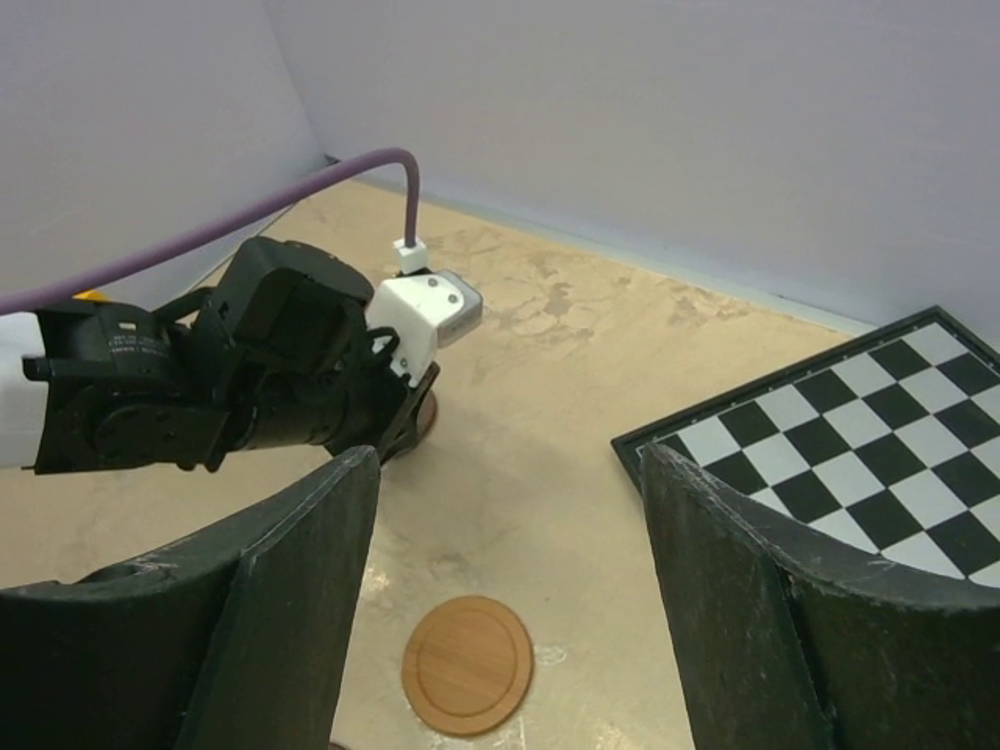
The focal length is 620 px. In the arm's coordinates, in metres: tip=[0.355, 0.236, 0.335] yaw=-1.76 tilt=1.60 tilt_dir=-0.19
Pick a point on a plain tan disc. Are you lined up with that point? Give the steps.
Plain tan disc: at (471, 657)
Going straight down, the gripper lands at: (585, 738)
Gap right in the picture ≈ -0.074 m
Gap up in the picture ≈ 0.051 m
Picture right, in the arm's axes = (cos(yaw), sin(yaw)) = (cos(-1.76), sin(-1.76)) = (-0.188, -0.982)
Picture up, in the arm's axes = (-sin(yaw), cos(yaw)) = (0.982, -0.188)
Move = gap right × picture right + gap up × picture up = -0.074 × (-0.188, -0.982) + 0.051 × (0.982, -0.188) = (0.064, 0.063) m
Target = tip + move = (0.355, 0.236) + (0.064, 0.063) = (0.419, 0.299) m
Distance to move = √(0.064² + 0.063²) = 0.090 m
Lined up (within 0.02 m)? 0.090 ≥ 0.02, so no
